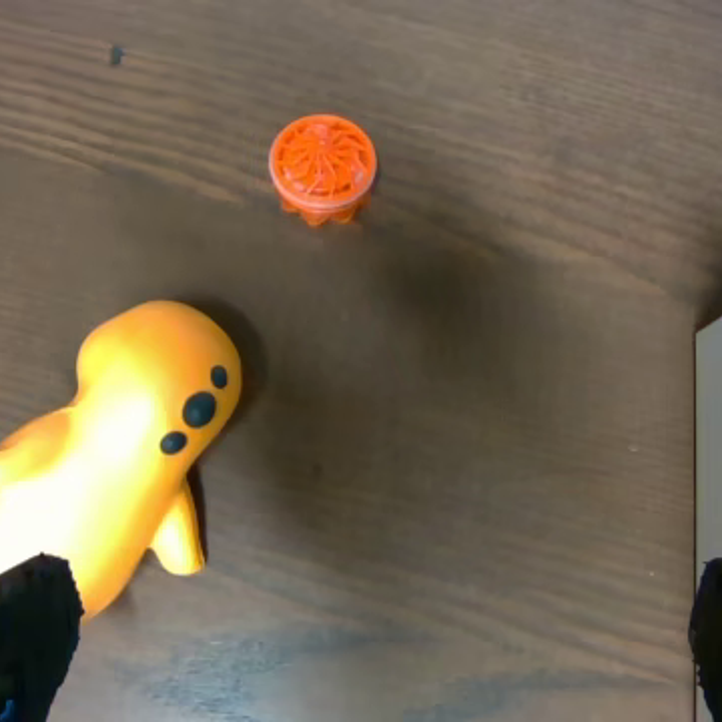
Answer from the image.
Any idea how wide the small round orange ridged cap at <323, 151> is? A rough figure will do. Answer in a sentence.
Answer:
I'd estimate 2in.
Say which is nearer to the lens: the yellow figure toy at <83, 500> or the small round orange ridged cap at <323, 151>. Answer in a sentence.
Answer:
That's the yellow figure toy.
